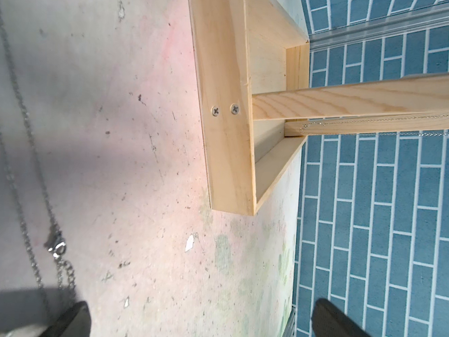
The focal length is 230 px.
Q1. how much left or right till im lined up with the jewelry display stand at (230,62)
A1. right: 19 mm

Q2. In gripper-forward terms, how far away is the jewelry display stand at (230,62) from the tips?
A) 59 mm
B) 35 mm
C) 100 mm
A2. C)

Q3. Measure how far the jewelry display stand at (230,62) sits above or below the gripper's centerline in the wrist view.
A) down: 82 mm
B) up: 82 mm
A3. B)

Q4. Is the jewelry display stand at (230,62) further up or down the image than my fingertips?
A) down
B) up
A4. B)

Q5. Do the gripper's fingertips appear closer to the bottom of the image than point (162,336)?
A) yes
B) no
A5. B)

